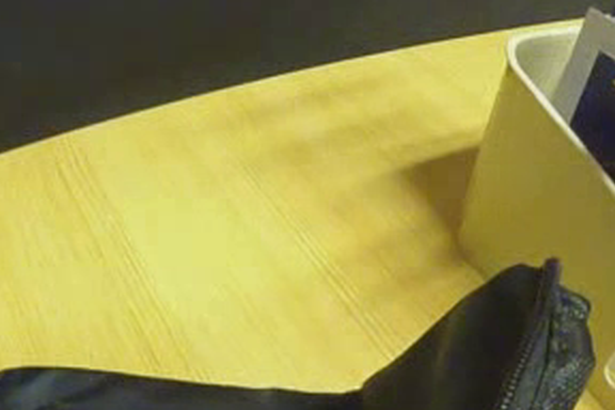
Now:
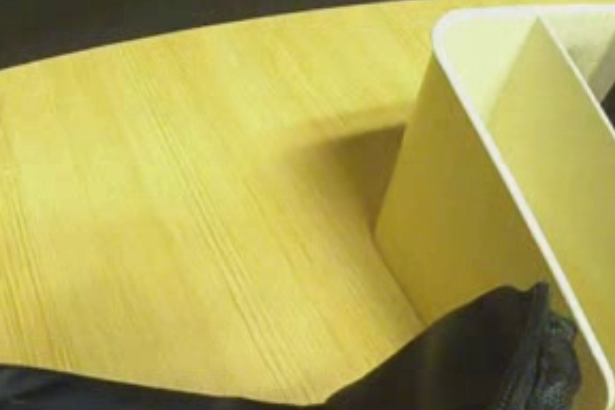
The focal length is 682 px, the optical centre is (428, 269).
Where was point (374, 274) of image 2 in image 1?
[469, 278]
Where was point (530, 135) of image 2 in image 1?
hidden
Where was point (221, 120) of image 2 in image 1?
[301, 159]
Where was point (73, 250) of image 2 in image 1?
[191, 280]
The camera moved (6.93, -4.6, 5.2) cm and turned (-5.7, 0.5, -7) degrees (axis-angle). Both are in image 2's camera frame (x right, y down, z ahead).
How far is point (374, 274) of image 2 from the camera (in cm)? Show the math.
Same point in image 1: (469, 278)
Lens distortion: small
Without the rotation = (469, 278) rotated by (5.7, -0.5, 7) degrees = (466, 215)
Parallax in x = 466 - 374 = 92 px
Pixels from centre = 466 - 428 = 38 px
Depth = (focal length * move right - pixels from centre * move ahead) / parallax = (682 * 6.93 - 38 * 5.2) / 92 = (4726.26 - 197.6) / 92 = 4528.66 / 92 = 49.2 cm
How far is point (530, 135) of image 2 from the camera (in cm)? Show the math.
Same point in image 1: hidden, so can't triangulate
Depth: about 44.2 cm
